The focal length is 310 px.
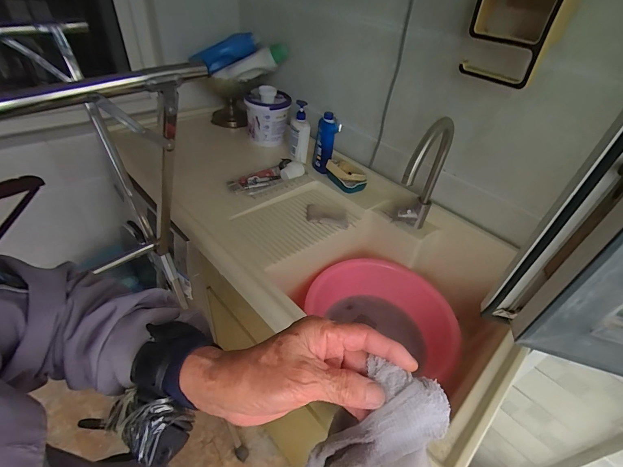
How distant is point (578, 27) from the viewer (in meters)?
0.589

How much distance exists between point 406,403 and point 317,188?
806 millimetres

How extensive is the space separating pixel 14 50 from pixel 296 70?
2.516 ft

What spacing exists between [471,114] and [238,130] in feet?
2.694

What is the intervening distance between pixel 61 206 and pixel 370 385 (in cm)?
134.4

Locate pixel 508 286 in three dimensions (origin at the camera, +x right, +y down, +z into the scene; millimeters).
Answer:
(211, 57, 335)

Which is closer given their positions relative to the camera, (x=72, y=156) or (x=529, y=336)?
(x=529, y=336)

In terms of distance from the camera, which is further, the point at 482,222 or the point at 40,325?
the point at 482,222

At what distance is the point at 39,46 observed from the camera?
0.581m

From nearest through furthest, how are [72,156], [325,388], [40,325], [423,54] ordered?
[325,388] < [40,325] < [423,54] < [72,156]

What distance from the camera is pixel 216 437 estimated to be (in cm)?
119.4

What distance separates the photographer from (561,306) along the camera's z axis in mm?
278

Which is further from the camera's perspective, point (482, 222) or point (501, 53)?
point (482, 222)

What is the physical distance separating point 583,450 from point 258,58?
1.356 metres

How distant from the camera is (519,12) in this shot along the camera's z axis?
0.652m

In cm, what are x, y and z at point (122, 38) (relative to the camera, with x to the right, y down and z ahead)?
(-64.3, -66.4, 106.5)

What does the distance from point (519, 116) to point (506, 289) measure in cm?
57.6

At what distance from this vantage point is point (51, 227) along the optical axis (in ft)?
3.873

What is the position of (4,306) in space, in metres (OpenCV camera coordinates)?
(-0.241, 0.057, 0.245)

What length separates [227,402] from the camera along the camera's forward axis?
22.9 centimetres

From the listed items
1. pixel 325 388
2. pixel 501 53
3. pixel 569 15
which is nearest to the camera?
pixel 325 388

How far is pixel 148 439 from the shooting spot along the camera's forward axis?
237 mm

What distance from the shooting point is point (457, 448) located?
467 mm
